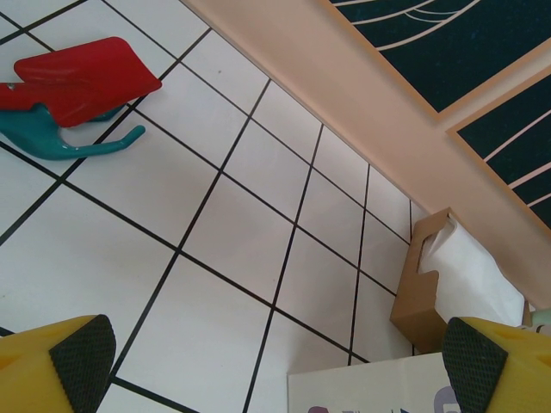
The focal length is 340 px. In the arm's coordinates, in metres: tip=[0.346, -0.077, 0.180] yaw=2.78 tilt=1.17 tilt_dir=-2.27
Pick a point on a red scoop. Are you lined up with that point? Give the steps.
Red scoop: pixel (82, 82)
Where the gripper would land if lowered straight down: (107, 388)
Error right in the picture ≈ -0.081 m
Error up in the picture ≈ 0.207 m
Picture right, in the arm's axes = (cos(yaw), sin(yaw)) = (cos(2.78), sin(2.78)) = (-0.935, 0.354)
Picture up, in the arm's axes = (-sin(yaw), cos(yaw)) = (-0.354, -0.935)
Move = error right × picture right + error up × picture up = -0.081 × (-0.935, 0.354) + 0.207 × (-0.354, -0.935) = (0.002, -0.222) m
New position = tip + move = (0.346, -0.077) + (0.002, -0.222) = (0.348, -0.299) m
Distance to move = √(0.002² + (-0.222)²) = 0.222 m
Lined up (within 0.02 m)? 0.222 ≥ 0.02, so no
